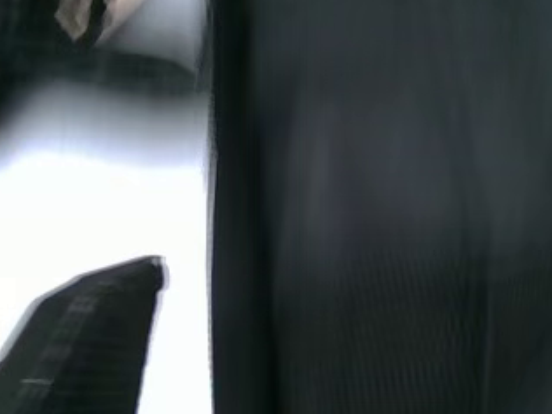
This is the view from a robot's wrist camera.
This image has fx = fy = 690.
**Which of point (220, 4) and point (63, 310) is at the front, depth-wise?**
Looks like point (63, 310).

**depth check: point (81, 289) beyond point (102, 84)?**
No.

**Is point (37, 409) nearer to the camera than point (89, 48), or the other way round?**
Going with point (37, 409).

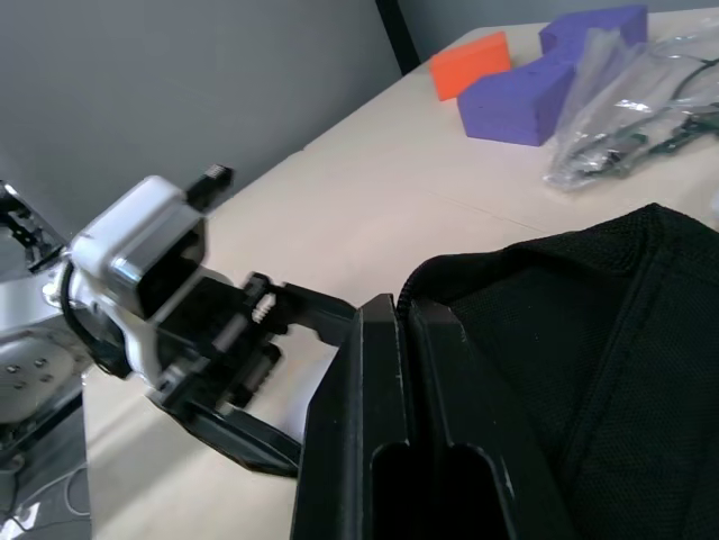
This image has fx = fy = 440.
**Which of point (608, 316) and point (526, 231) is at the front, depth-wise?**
Looks like point (608, 316).

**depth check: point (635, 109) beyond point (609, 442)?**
Yes.

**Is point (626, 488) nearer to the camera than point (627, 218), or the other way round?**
Going with point (626, 488).

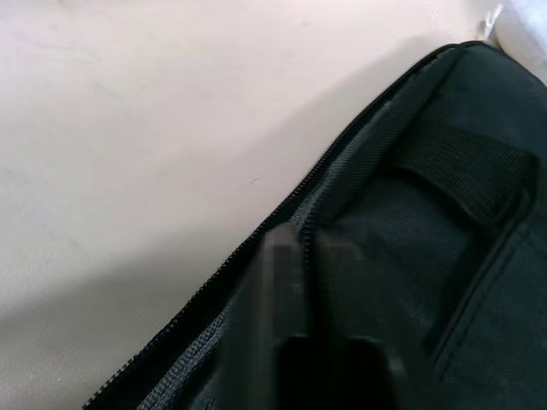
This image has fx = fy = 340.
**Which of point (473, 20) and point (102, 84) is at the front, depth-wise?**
Looks like point (102, 84).

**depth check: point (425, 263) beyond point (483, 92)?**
No.

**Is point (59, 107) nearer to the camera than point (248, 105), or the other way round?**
Going with point (59, 107).

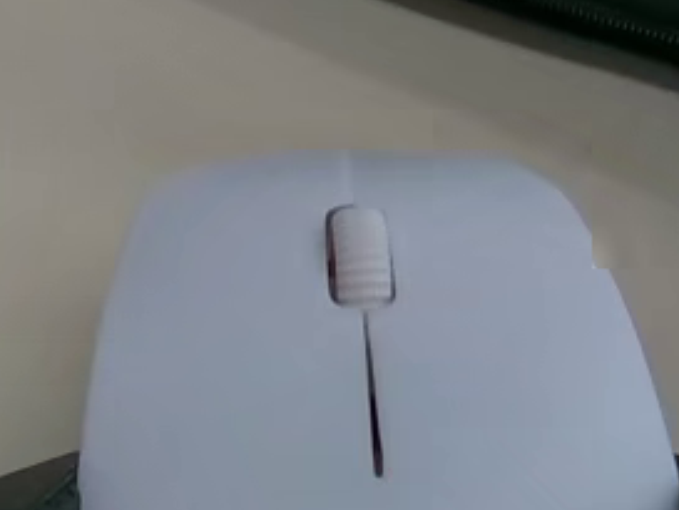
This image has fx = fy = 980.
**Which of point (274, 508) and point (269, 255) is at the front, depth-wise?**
Looks like point (274, 508).

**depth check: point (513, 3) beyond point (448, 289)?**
Yes.

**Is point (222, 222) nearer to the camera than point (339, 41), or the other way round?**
Going with point (222, 222).

